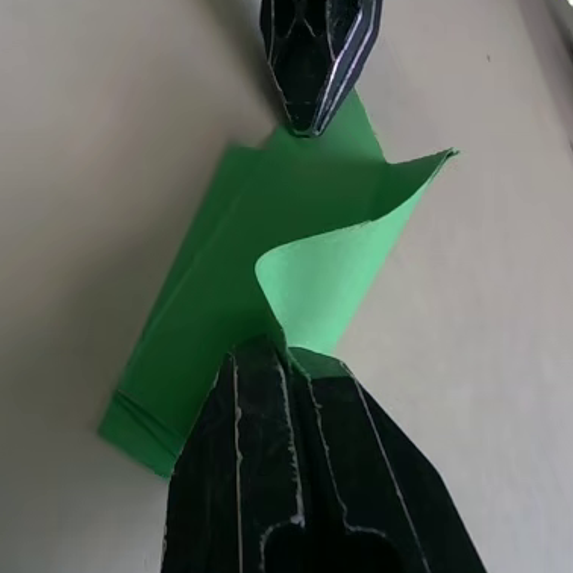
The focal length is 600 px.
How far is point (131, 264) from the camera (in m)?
0.10
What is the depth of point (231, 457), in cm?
6.6
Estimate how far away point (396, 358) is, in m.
0.14
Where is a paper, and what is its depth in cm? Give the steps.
Pixel: (294, 255)
Edge pixels: (185, 240), (341, 334)
Apparent span = √((341 − 185)² + (334 − 240)²) = 182 px
Real span ≈ 3.8 cm
Depth = focal length × real span / apparent span = 600 × 3.8 / 182 = 12.5 cm
